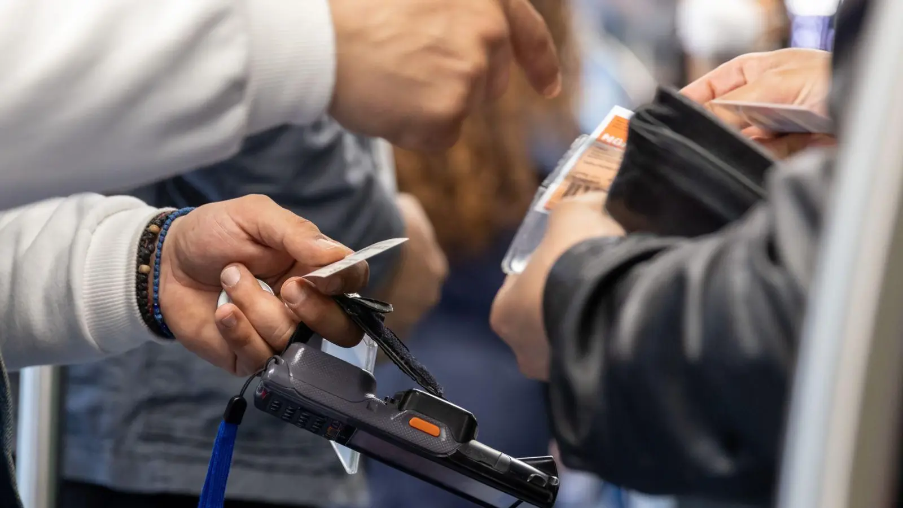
(1) Tell me the distance from the viewpoint to the blue beaded bracelet near (157, 268).
a. 1447 mm
b. 259 mm
c. 460 mm
d. 816 mm
Solution: d
(2) Tell me the distance from the camera to the brown beaded bracelet near (147, 271).
a. 818 mm
b. 1562 mm
Solution: a
(3) Which is the closer of the two, the white knit cuff near (115, 282) or the white card near (779, 117)?
a. the white knit cuff
b. the white card
Solution: b
(4) Tell me the distance from the viewpoint to the ticket near (571, 181).
a. 737 mm
b. 401 mm
Solution: a
(5) Estimate the distance between the camera and the black leather jacket sleeve near (684, 347).
a. 1081 mm
b. 597 mm
c. 330 mm
Solution: b
(6) How far from the white knit cuff near (115, 282) is the brown beaded bracelet near (147, 271)?
a. 77 mm
b. 20 mm
c. 39 mm
Solution: b
(7) Camera distance of the spot at (881, 225)?
a. 544 mm
b. 992 mm
c. 3304 mm
d. 1811 mm
Solution: a
(8) The spot at (277, 371): how much farther than the spot at (790, 271)?
a. 137 mm
b. 269 mm
Solution: a
